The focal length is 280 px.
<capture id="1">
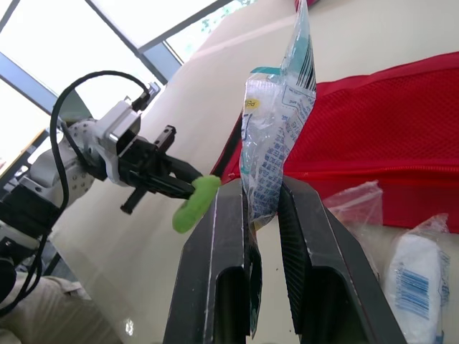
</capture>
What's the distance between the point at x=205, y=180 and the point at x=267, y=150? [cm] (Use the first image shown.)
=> Approximately 22.1 cm.
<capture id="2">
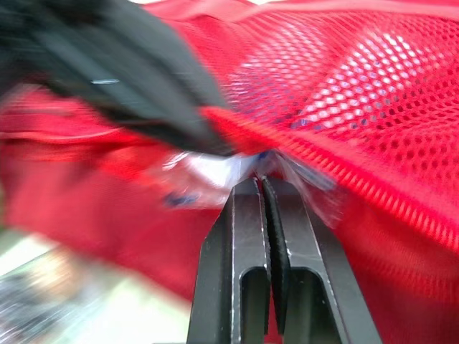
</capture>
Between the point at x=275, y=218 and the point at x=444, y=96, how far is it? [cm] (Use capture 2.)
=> Approximately 8.9 cm.
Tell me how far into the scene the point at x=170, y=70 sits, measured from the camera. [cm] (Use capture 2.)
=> Approximately 8.1 cm.
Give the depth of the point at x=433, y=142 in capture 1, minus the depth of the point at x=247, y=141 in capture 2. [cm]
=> 11.9 cm.
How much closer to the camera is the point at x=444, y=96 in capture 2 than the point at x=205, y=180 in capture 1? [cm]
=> 19.1 cm.
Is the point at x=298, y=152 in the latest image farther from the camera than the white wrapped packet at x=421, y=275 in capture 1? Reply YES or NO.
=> NO.
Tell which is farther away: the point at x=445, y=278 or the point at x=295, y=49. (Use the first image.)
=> The point at x=445, y=278.
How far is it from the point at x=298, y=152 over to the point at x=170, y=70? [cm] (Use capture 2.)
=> Approximately 4.4 cm.
